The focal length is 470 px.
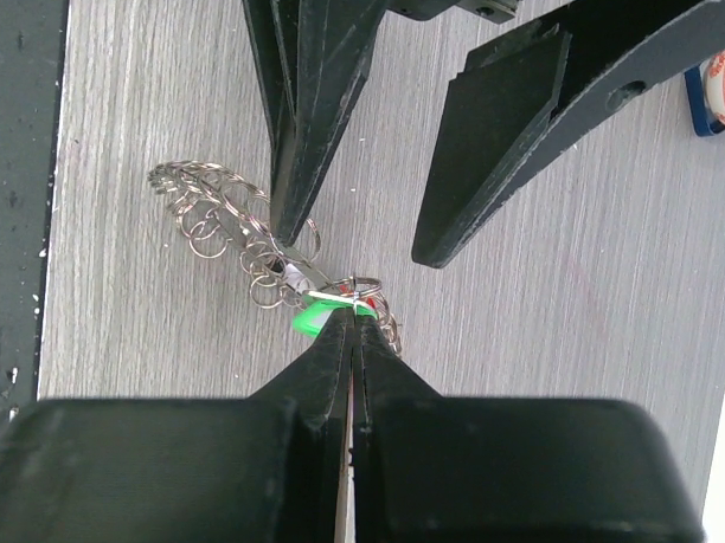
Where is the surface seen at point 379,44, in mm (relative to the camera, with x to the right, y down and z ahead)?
(12, -153, 308)

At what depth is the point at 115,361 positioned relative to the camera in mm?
263

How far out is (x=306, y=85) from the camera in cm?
10.2

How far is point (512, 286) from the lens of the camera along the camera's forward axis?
388mm

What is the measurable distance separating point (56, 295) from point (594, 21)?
0.269 m

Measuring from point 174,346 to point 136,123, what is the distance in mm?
129

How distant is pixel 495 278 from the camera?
1.245ft

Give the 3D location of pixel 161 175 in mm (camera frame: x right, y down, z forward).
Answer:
(-113, -54, 259)

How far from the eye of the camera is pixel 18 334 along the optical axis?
241mm

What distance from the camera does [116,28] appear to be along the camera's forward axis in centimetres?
24.2

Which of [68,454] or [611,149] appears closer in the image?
[68,454]

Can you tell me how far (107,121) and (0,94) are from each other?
47 mm

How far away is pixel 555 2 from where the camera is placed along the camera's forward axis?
1.211ft

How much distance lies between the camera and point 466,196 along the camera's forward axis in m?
0.142

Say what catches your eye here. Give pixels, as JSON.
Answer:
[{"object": "green-tagged key", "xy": [312, 322]}, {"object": "keyring", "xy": [217, 206]}]

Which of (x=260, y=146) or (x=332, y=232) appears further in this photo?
(x=332, y=232)

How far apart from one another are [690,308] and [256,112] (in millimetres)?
501

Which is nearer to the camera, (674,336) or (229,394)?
(229,394)
